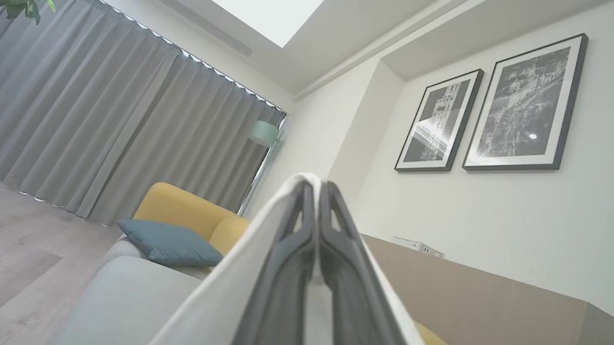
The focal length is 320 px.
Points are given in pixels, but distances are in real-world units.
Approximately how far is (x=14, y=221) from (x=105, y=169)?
118.1 centimetres

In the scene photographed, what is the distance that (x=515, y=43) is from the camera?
1.599 metres

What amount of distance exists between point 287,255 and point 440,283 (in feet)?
3.622

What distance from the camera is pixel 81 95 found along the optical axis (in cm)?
325.3

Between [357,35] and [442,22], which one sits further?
[357,35]

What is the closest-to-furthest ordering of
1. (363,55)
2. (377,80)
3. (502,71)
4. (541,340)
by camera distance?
1. (541,340)
2. (502,71)
3. (377,80)
4. (363,55)

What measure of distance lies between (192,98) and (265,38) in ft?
3.727

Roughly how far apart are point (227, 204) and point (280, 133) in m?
1.055

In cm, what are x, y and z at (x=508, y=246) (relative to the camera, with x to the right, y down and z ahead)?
(75.3, 27.7, 116.3)

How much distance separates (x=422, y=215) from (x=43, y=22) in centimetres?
398.8

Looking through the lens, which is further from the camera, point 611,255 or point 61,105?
point 61,105

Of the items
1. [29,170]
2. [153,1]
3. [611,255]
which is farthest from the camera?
[153,1]

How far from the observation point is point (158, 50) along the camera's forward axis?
3.567 metres

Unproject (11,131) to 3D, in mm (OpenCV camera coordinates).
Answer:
(-2857, -400, 3003)

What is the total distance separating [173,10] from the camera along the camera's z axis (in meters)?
3.535

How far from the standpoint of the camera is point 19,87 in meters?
3.033

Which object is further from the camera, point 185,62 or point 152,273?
point 185,62

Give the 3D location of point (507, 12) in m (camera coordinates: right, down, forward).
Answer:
(1.019, -0.814, 1.532)

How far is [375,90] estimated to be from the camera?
230.9 cm

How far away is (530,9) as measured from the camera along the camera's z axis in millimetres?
1459

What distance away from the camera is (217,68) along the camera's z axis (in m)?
3.766

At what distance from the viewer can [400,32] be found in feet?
7.206

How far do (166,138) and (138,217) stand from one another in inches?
46.63
